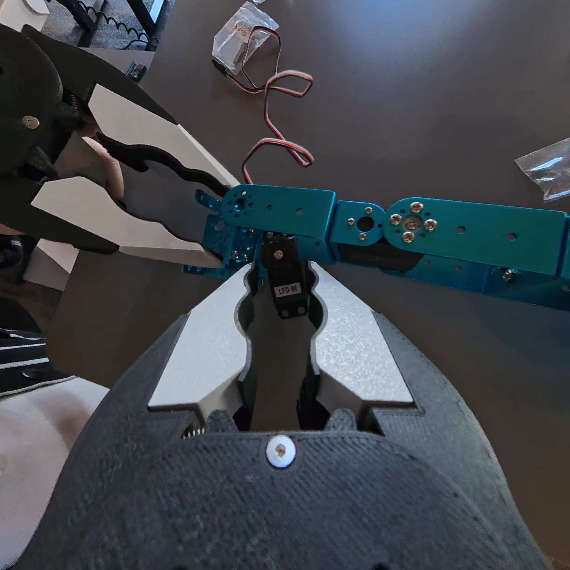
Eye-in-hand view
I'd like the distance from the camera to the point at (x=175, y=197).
The point at (x=175, y=197) has a depth from the camera of 20.9 centimeters.
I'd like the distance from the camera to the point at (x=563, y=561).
The point at (x=563, y=561) has a depth from the camera of 13.1 centimeters.
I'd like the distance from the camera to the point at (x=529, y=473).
The point at (x=529, y=473) has a depth from the camera of 14.0 centimeters.
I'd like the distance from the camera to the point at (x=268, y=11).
The point at (x=268, y=11) has a depth from the camera of 22.8 centimeters.
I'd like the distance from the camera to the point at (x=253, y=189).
The point at (x=253, y=189) has a depth from the camera of 13.4 centimeters.
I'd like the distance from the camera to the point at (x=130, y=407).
The point at (x=130, y=407) has a depth from the camera of 6.2 centimeters.
